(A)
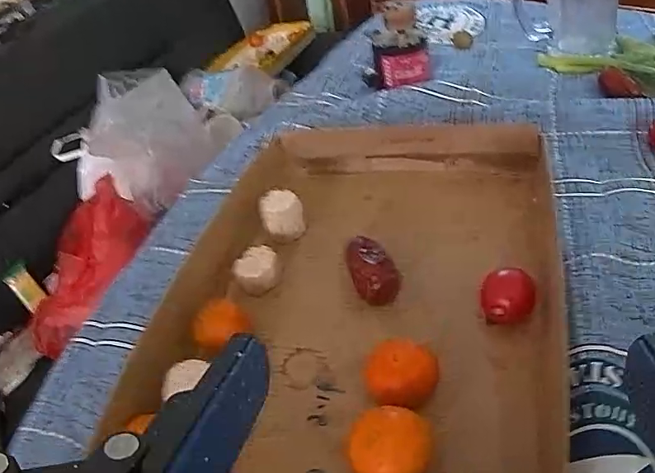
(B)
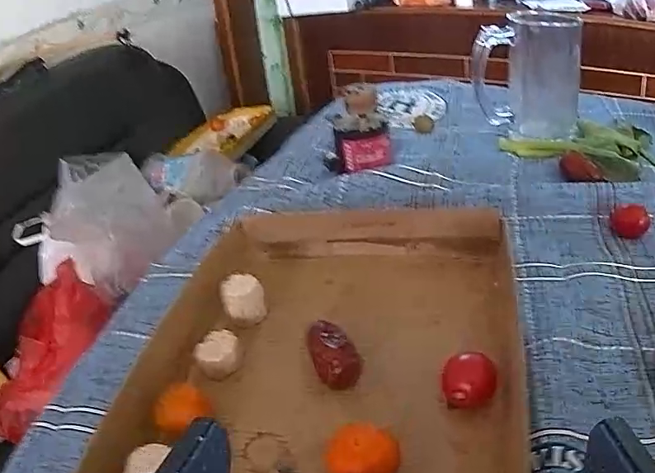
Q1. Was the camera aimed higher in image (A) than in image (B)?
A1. no

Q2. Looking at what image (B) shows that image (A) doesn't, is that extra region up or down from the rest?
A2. up

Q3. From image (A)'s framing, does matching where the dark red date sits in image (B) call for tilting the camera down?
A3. no

